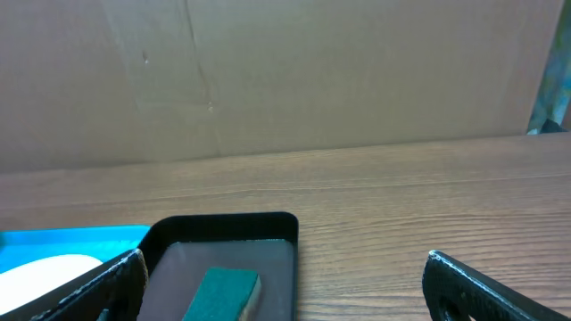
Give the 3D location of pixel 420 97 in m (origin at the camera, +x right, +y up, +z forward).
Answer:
(0.277, 0.124, 0.579)

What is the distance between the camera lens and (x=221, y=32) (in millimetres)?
535

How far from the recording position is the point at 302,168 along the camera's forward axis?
0.56m

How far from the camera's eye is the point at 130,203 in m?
0.50

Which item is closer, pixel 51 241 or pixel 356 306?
pixel 356 306

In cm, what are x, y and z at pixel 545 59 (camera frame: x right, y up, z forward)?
(49.1, 18.7, 53.6)

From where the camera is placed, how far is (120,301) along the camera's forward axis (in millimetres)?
82

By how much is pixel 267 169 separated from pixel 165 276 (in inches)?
10.97

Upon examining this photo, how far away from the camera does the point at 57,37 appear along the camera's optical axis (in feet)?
1.80

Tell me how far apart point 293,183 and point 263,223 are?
15.6cm

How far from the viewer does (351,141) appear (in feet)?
2.06

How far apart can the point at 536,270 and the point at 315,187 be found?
11.40 inches

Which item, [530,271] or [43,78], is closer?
[530,271]

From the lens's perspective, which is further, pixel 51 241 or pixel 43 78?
pixel 43 78

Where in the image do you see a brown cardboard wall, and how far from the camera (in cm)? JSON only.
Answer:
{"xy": [357, 72], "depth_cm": 56.0}

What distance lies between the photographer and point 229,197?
1.607ft

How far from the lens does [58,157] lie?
67.5 cm

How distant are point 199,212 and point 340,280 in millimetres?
248
